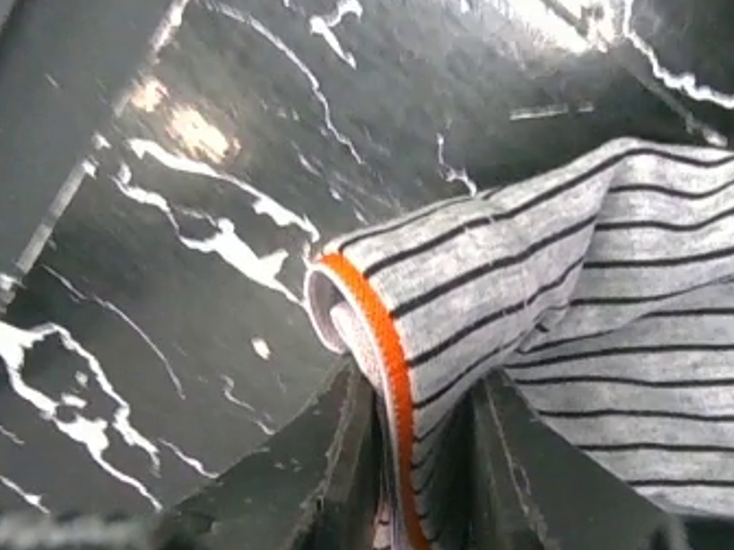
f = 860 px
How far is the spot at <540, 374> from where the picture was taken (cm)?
14.9 centimetres.
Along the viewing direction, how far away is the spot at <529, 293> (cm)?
12.3 centimetres.
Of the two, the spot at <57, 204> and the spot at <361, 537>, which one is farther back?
The spot at <57, 204>.
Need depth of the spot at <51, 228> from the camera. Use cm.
19.3 centimetres.
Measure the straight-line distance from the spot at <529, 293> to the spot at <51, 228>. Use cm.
11.7 centimetres.
